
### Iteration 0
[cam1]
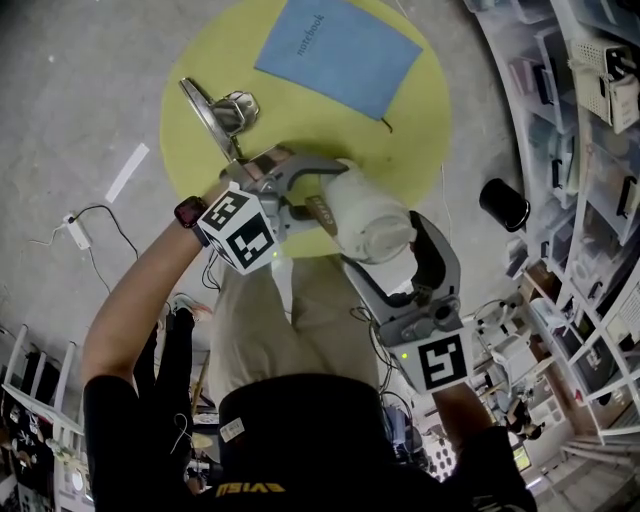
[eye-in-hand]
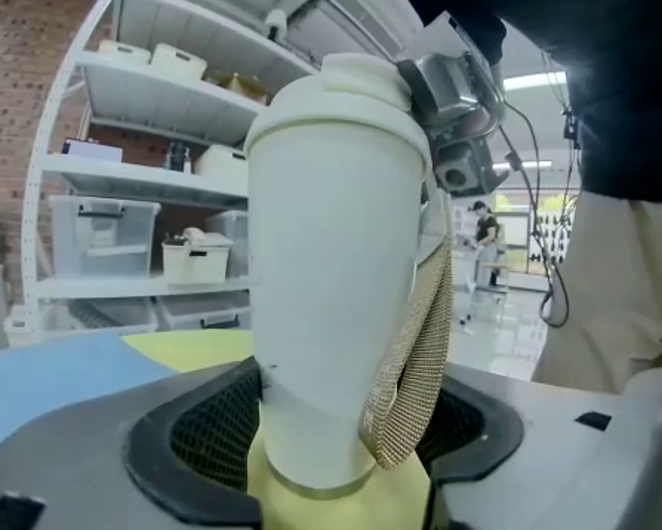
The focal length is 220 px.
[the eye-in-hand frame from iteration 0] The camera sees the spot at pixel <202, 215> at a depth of 132.8 cm.
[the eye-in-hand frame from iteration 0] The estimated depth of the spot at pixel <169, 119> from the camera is 95.1 cm.

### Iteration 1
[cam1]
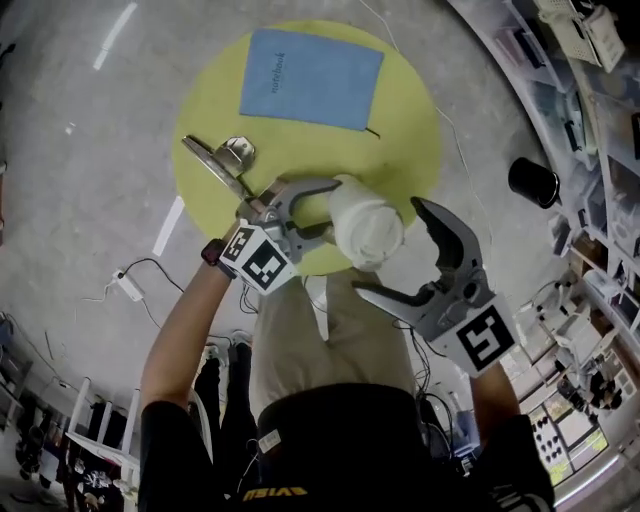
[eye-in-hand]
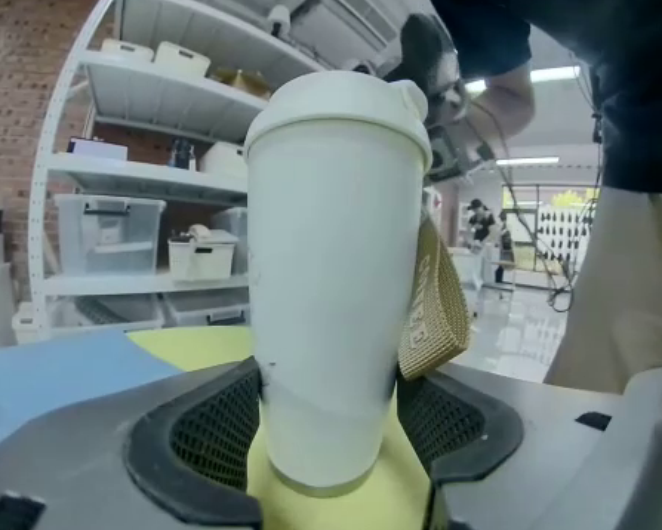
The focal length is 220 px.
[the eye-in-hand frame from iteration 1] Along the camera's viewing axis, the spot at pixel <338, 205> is 6.2 cm out.
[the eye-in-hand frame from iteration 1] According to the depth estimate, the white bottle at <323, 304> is 6.8 cm from the camera.
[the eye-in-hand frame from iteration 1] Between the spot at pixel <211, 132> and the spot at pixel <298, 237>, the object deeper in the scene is the spot at pixel <211, 132>.
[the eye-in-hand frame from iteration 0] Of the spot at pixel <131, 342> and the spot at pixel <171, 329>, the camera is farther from the spot at pixel <171, 329>.
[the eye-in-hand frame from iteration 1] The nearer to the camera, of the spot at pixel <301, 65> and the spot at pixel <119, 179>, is the spot at pixel <119, 179>.
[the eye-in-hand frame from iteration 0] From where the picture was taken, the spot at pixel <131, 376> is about 14.7 cm away.
